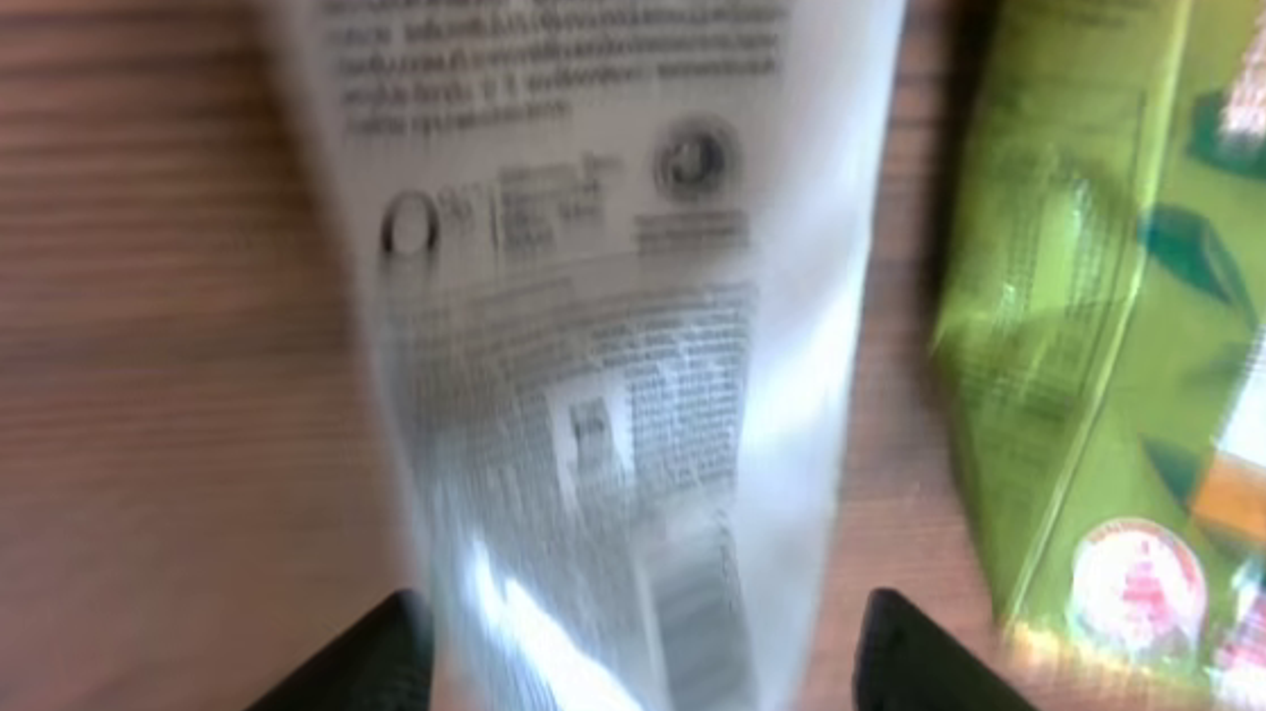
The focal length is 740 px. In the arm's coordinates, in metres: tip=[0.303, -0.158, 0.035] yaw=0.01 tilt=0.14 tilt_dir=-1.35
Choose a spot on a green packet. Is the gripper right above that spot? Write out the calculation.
Green packet: pixel (1144, 327)
Spot straight below the gripper: (621, 426)
Gap right in the image ≈ 0.057 m
Gap up in the image ≈ 0.040 m
Image right, in the arm's axes = (cos(yaw), sin(yaw)) = (cos(0.01), sin(0.01)) = (1.000, 0.010)
Image up, in the arm's axes = (-sin(yaw), cos(yaw)) = (-0.010, 1.000)
Move = gap right × image right + gap up × image up = 0.057 × (1.000, 0.010) + 0.040 × (-0.010, 1.000) = (0.057, 0.041) m
Goal = tip + move = (0.303, -0.158) + (0.057, 0.041) = (0.360, -0.117) m
Distance to move = √(0.057² + 0.041²) = 0.070 m
Lined up (within 0.02 m)? 0.070 ≥ 0.02, so no
